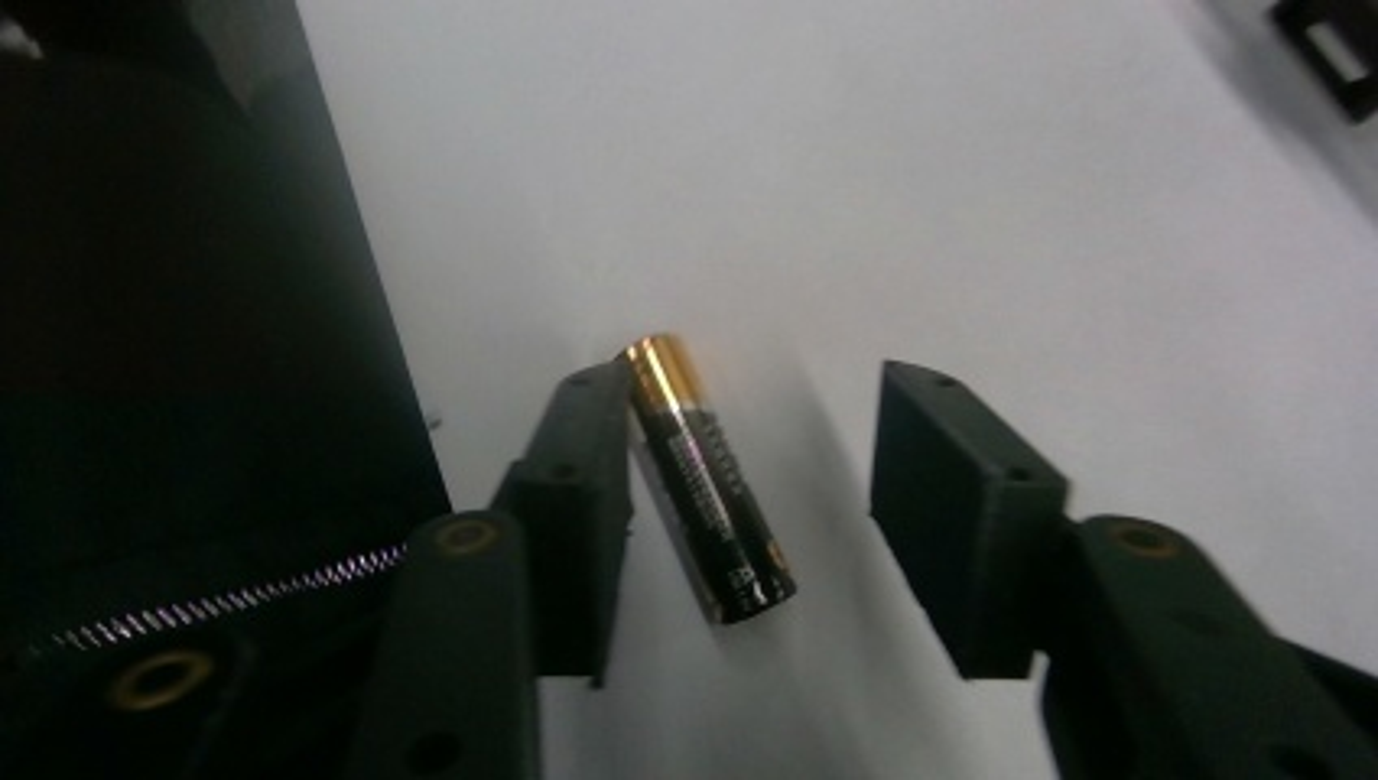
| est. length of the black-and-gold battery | 5.0 centimetres. |
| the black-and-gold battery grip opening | 1.2 centimetres. |
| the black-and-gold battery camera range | 11.7 centimetres. |
